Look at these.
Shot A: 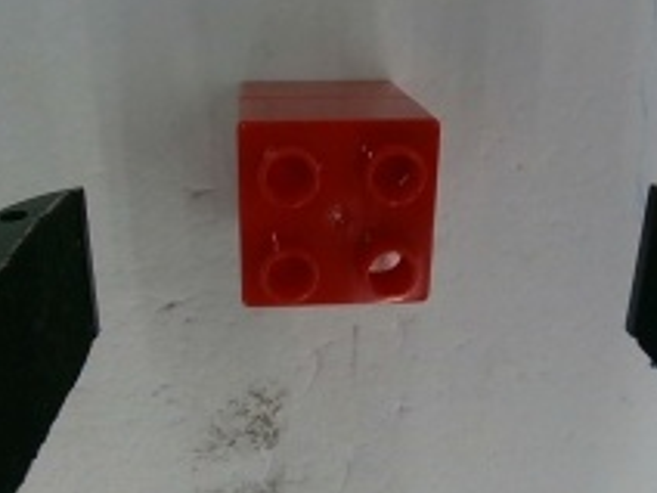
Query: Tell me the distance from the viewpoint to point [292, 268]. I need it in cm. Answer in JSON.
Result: {"estimate_cm": 11}
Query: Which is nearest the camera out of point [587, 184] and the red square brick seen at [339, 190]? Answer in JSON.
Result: {"estimate": "red square brick seen at [339, 190]"}
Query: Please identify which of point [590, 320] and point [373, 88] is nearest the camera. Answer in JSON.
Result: {"estimate": "point [373, 88]"}
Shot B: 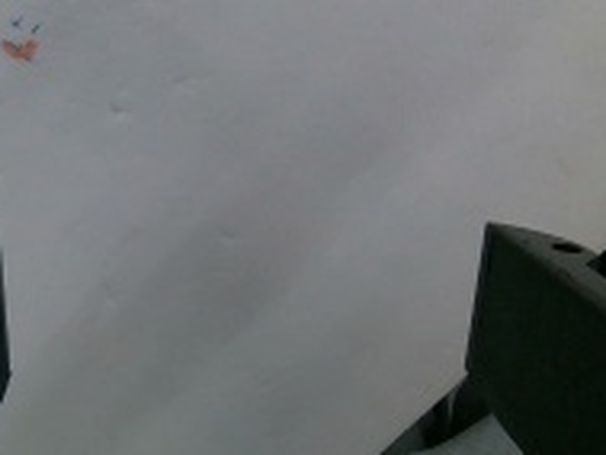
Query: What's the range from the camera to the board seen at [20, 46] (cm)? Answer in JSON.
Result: {"estimate_cm": 16}
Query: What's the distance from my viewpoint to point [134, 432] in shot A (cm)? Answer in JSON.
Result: {"estimate_cm": 16}
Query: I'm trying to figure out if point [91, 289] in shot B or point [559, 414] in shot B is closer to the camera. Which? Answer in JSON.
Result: {"estimate": "point [559, 414] in shot B"}
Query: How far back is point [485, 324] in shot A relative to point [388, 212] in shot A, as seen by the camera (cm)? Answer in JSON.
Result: {"estimate_cm": 5}
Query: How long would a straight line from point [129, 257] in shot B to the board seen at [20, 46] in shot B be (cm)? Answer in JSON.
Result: {"estimate_cm": 6}
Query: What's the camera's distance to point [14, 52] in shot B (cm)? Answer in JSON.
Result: {"estimate_cm": 16}
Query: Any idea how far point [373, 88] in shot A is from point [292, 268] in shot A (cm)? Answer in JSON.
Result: {"estimate_cm": 4}
